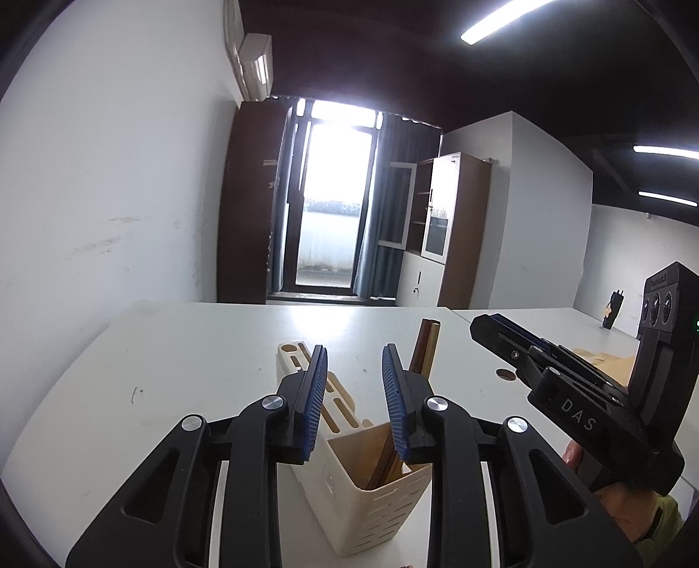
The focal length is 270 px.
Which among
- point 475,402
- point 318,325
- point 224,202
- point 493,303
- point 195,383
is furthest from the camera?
point 493,303

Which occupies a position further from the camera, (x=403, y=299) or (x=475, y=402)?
(x=403, y=299)

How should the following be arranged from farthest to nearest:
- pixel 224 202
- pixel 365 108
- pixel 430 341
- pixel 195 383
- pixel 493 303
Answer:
pixel 365 108, pixel 493 303, pixel 224 202, pixel 195 383, pixel 430 341

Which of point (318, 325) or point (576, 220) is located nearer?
point (318, 325)

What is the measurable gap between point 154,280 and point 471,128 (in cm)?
313.3

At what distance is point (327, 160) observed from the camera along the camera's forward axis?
3.004 metres

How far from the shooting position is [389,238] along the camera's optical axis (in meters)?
3.176

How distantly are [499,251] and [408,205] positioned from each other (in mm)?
1205

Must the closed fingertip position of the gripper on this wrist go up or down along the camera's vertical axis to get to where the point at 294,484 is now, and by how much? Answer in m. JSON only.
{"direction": "down", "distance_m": 0.198}

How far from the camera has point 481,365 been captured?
0.597 m

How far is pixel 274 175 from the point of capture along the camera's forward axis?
1.897m

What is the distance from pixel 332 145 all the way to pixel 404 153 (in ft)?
2.898

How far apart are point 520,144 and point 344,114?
2.109 m

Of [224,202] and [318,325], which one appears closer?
[318,325]

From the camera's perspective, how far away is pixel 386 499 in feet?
0.448

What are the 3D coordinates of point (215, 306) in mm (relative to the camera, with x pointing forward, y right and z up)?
(733, -416, -51)

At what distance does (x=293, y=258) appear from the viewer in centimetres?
319.1

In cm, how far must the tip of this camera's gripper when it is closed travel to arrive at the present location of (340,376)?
39.3

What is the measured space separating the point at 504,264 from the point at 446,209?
0.736 meters

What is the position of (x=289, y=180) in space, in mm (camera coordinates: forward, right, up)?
(2930, -759, 1278)

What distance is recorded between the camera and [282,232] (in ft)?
9.723

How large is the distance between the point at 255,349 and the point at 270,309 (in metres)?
0.242

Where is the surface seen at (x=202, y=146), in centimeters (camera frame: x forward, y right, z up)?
(120.1, -87.0, 81.7)

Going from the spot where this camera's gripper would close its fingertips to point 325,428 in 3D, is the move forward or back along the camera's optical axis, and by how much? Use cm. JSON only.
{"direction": "forward", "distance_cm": 4.7}

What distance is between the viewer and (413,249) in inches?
114.72

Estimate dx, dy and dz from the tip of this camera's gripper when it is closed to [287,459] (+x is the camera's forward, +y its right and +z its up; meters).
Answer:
(-0.059, -0.021, -0.020)

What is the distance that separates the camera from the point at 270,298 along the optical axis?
2.863 m
